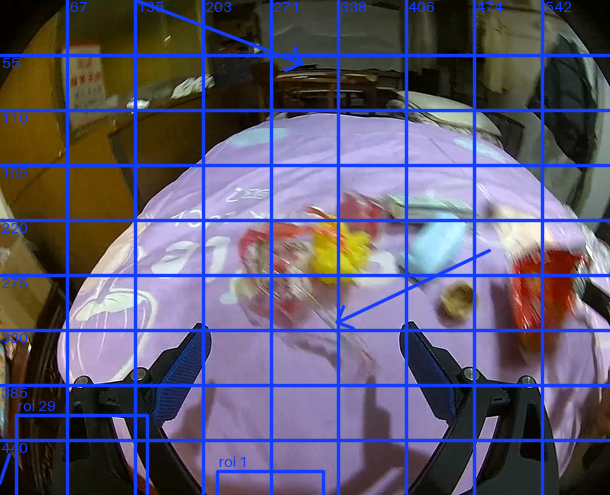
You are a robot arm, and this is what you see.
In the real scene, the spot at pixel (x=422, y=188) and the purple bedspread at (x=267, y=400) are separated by 304 mm, point to point.
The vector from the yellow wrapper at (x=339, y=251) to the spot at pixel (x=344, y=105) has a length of 2879 mm.
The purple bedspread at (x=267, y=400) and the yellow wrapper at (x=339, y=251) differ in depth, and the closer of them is the purple bedspread.
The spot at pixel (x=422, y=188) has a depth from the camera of 282 mm.
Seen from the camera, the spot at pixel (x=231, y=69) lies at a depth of 2281 mm.
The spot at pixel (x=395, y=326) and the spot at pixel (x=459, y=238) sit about 98 mm from each other.
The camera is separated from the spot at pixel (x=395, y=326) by 158 mm.
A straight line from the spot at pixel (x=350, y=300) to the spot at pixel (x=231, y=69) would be 3514 mm long.
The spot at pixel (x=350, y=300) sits 177 mm from the camera.
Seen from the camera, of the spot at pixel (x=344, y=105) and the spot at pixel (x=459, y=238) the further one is the spot at pixel (x=344, y=105).
